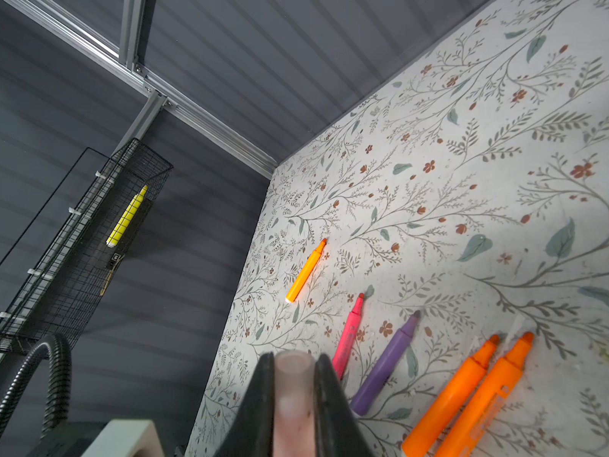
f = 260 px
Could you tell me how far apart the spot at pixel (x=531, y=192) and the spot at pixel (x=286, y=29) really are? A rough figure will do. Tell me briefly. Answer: Around 497 millimeters.
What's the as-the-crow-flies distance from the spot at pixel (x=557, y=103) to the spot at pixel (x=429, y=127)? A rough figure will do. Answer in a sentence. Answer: It comes to 136 millimeters.
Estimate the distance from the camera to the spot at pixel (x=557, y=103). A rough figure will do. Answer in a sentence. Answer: That's 251 millimeters.
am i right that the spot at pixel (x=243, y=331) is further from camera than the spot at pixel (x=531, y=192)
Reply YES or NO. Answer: YES
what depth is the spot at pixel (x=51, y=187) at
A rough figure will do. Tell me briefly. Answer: Approximately 514 millimeters.
